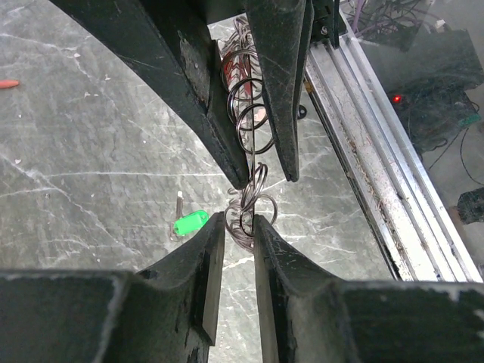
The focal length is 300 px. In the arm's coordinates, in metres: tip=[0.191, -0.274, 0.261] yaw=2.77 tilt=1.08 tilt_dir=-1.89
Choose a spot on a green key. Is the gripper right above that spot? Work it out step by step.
Green key: pixel (192, 222)
Going straight down, the gripper lands at: (243, 220)
Offset right in the picture ≈ -0.020 m
Offset up in the picture ≈ -0.004 m
Picture right, in the arm's axes = (cos(yaw), sin(yaw)) = (cos(2.77), sin(2.77)) = (-0.932, 0.363)
Picture up, in the arm's axes = (-sin(yaw), cos(yaw)) = (-0.363, -0.932)
Move = offset right · picture right + offset up · picture up = -0.020 · (-0.932, 0.363) + (-0.004) · (-0.363, -0.932) = (0.020, -0.004) m
Target = tip + move = (0.191, -0.274) + (0.020, -0.004) = (0.211, -0.278) m
Distance to move = √(0.020² + (-0.004)²) = 0.02040 m
Lined up (within 0.02 m)? 0.02040 ≥ 0.02, so no
